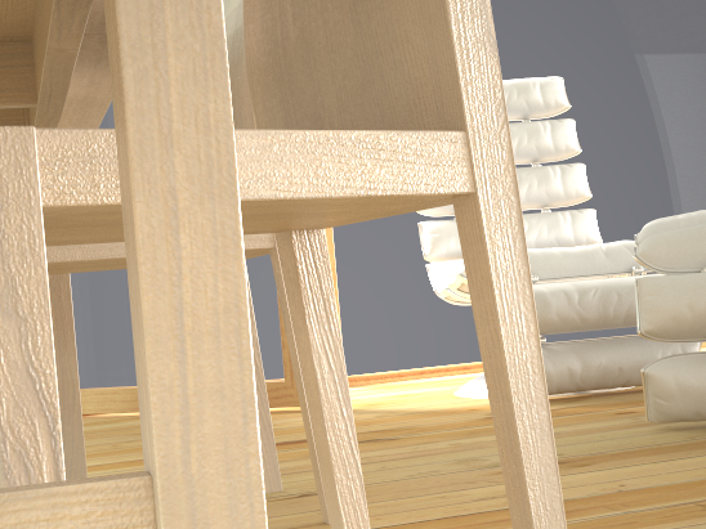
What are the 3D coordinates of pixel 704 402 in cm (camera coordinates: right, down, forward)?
(66, 26, 219)

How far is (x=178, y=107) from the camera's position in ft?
1.85

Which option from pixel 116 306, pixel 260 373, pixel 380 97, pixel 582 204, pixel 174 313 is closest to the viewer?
pixel 174 313

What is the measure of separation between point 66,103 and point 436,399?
1.49 meters

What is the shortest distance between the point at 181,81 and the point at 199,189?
54mm

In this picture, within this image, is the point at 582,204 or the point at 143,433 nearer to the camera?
the point at 143,433

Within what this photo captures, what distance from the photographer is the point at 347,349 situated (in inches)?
154

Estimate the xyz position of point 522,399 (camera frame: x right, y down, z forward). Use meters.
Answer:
(0.14, 0.11, 0.93)

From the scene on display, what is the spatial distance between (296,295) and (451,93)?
0.35 meters

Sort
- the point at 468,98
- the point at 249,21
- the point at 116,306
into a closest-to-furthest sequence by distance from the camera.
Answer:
1. the point at 468,98
2. the point at 249,21
3. the point at 116,306

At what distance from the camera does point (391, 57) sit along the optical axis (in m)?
0.99

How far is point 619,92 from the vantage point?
4.35 metres

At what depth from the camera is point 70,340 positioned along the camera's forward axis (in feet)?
6.54

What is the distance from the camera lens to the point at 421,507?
1.64 meters

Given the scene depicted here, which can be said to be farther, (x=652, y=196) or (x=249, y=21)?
(x=652, y=196)

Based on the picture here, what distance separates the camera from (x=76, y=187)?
0.73 meters

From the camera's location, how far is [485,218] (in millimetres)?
922

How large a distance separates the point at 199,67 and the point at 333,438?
2.29 ft

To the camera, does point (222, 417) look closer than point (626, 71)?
Yes

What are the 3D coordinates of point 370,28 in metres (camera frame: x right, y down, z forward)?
(0.01, -0.21, 1.01)

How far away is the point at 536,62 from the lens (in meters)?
4.23

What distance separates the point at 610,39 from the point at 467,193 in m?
3.62

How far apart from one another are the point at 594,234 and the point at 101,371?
1575 millimetres
